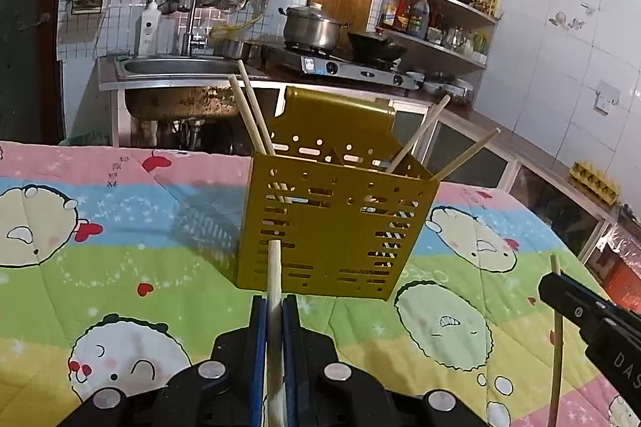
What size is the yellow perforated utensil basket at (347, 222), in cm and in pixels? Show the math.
Real span ≈ 18.2 cm
Edge pixels: (325, 295), (357, 100)
Span in pixels = √((357 − 325)² + (295 − 100)²) = 198 px
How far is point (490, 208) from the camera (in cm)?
51.4
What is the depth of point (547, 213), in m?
1.268
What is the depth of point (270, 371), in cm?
10.8
